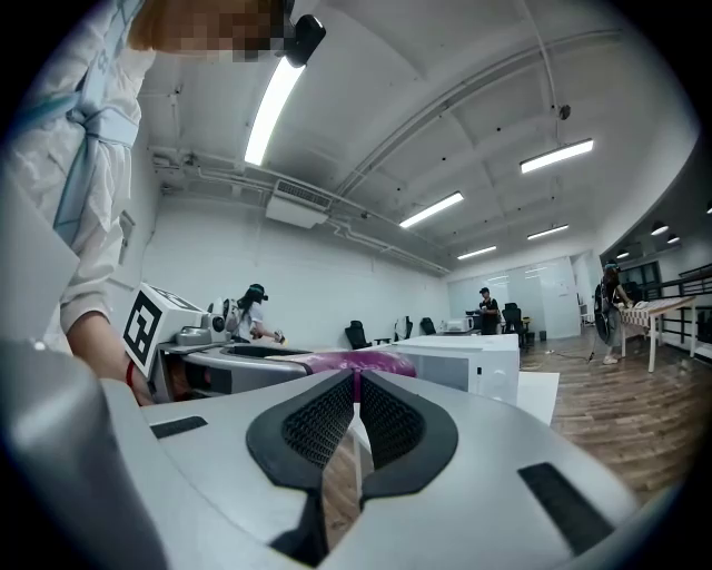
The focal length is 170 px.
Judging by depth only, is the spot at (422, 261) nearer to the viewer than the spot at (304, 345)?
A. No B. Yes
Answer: A
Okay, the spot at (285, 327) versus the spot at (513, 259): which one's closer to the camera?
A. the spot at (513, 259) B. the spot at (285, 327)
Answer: B
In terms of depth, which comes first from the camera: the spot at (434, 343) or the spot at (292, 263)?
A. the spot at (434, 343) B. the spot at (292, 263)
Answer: A
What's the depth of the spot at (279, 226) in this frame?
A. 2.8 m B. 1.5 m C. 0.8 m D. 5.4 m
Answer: A
